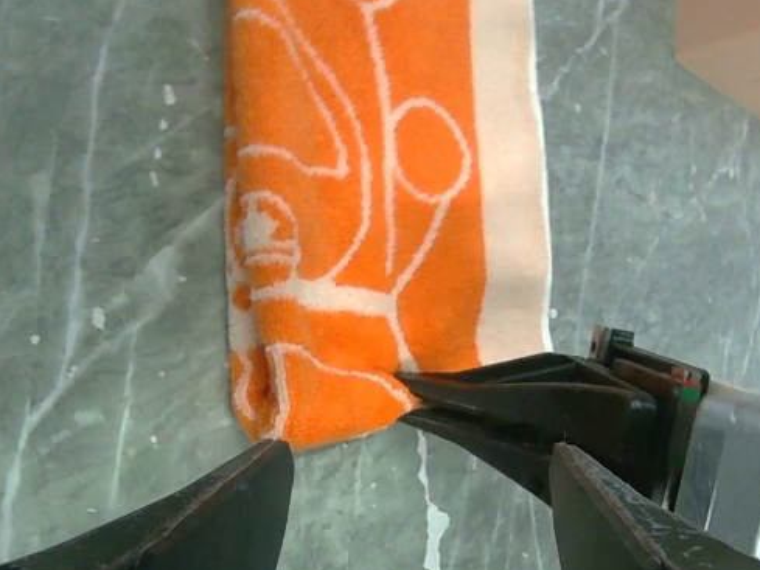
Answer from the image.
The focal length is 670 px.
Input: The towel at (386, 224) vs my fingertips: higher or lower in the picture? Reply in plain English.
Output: The towel at (386, 224) is higher in the picture.
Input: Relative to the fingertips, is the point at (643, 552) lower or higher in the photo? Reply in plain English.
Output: The point at (643, 552) is lower in the photo.
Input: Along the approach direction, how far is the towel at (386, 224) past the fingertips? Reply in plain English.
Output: Measured along the approach axis, the fingertips are short of the towel by 5.6 inches.
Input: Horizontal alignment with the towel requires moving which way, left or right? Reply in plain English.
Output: Relative to my fingers, the towel is on my left.
